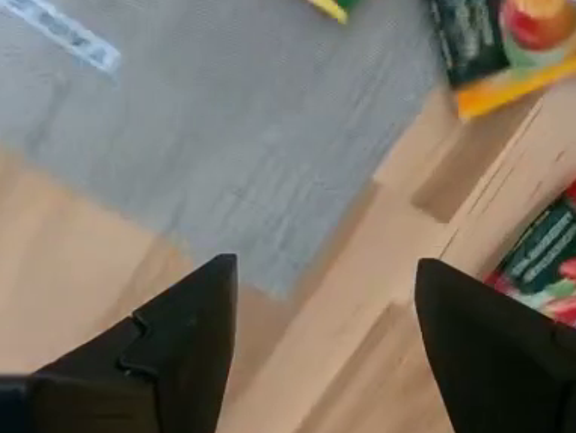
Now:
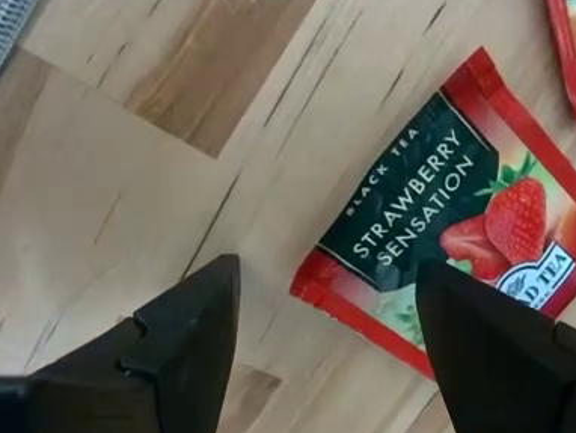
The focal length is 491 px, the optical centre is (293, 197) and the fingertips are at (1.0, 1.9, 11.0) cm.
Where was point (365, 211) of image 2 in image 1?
[518, 253]
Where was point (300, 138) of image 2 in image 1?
[488, 214]
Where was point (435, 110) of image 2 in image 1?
[558, 202]
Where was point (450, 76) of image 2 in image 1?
[568, 185]
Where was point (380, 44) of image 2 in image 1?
[531, 169]
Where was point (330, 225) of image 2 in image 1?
[500, 259]
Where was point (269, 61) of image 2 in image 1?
[477, 177]
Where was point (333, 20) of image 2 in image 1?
[510, 158]
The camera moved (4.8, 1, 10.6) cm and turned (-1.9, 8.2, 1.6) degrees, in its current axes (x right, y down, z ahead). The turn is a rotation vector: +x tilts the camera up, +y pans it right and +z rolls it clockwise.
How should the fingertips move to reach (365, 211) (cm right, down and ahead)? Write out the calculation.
In image 1: (518, 253)
Lens distortion: small
With the camera's turn undone = (518, 253) rotated by (1.9, -8.2, -1.6) degrees = (438, 229)
Shift in x = 438 − 365 = 73 px
Pixels from centre = 438 − 293 = 145 px
Depth = (focal length × move right − pixels from centre × move ahead) ÷ shift = (491 × 4.8 − 145 × 10.6) ÷ 73 = (2356.8 − 1537) ÷ 73 = 819.8 ÷ 73 = 11.2 cm
Right of the camera = (x − centre x) × depth ÷ focal length = (365 − 293) × 11.2 ÷ 491 = 1.6 cm
Down from the camera = (y − centre y) × depth ÷ focal length = (211 − 197) × 11.2 ÷ 491 = 0.3 cm
Offset = (right, down, depth) − fingertips = (1.6, 0.3, 11.2) − (1.0, 1.9, 11.0) = (0.6, -1.6, 0.2) cm
Is that point where the fingertips would close? maybe
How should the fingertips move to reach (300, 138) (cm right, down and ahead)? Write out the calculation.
In image 1: (488, 214)
Lens distortion: small
With the camera's turn undone = (488, 214) rotated by (1.9, -8.2, -1.6) degrees = (411, 193)
Shift in x = 411 − 300 = 111 px
Pixels from centre = 411 − 293 = 118 px
Depth = (focal length × move right − pixels from centre × move ahead) ÷ shift = (491 × 4.8 − 118 × 10.6) ÷ 111 = (2356.8 − 1250.8) ÷ 111 = 1106 ÷ 111 = 10.0 cm
Right of the camera = (x − centre x) × depth ÷ focal length = (300 − 293) × 10.0 ÷ 491 = 0.1 cm
Down from the camera = (y − centre y) × depth ÷ focal length = (138 − 197) × 10.0 ÷ 491 = -1.2 cm
Offset = (right, down, depth) − fingertips = (0.1, -1.2, 10.0) − (1.0, 1.9, 11.0) = (-0.9, -3.1, -1.0) cm
Is that point where the fingertips would close? no
